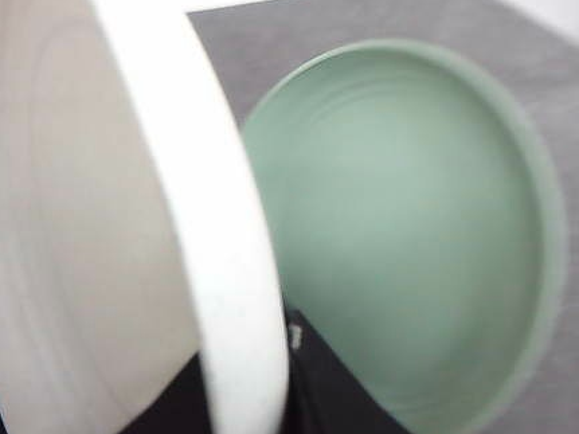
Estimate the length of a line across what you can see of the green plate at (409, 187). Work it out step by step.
Real size ~ 18.2 cm
Edges: (288, 77), (539, 354)
Size in pixels = sqrt((539 - 288)**2 + (354 - 77)**2) = 374 px
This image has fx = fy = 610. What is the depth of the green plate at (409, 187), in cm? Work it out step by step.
Distance from the camera = focal length * real size / size in pixels = 610 * 18.2 / 374 = 29.7 cm
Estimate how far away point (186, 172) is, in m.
0.07
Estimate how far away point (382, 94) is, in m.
0.31
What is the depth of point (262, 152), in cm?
35.8
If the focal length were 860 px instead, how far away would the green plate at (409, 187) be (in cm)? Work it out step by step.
Distance from the camera = focal length * real size / size in pixels = 860 * 18.2 / 374 = 41.9 cm
